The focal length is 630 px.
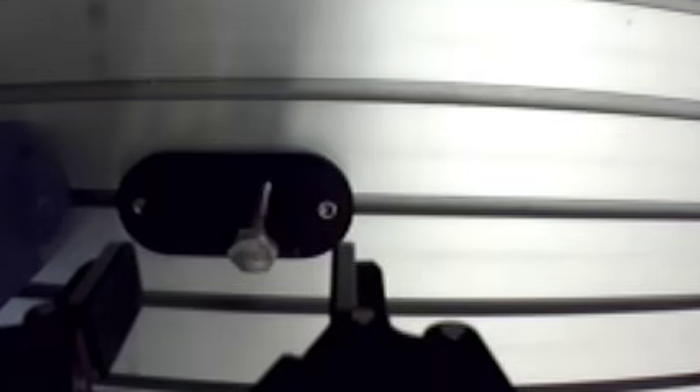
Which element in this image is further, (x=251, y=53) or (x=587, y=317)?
(x=587, y=317)

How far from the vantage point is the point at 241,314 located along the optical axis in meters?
0.29

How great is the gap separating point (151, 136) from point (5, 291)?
9.6 centimetres

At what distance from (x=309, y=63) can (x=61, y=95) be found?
0.12 metres

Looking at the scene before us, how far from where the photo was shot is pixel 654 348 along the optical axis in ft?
0.98

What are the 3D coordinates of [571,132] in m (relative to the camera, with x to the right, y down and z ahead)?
(0.098, -0.028, 0.266)

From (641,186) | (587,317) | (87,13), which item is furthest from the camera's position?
(587,317)

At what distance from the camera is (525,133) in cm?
26.7

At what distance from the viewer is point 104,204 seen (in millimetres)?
280

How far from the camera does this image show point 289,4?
25.1cm

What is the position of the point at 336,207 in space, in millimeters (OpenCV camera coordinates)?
(-5, 5, 264)

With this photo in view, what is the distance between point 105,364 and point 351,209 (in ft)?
0.46

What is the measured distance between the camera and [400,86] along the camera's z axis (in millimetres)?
267

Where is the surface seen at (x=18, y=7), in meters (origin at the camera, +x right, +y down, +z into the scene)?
(-0.150, -0.086, 0.248)

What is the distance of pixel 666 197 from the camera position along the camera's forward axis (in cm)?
27.5

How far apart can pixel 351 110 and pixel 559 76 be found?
92 mm

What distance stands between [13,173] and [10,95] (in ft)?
0.14

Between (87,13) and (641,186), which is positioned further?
(641,186)

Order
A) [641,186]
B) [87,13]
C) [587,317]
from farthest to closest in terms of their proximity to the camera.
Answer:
[587,317] → [641,186] → [87,13]

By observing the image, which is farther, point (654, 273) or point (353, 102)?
point (654, 273)

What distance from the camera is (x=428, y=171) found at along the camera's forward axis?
0.27 meters

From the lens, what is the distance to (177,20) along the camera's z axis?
25.2 cm

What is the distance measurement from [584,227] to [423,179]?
81mm
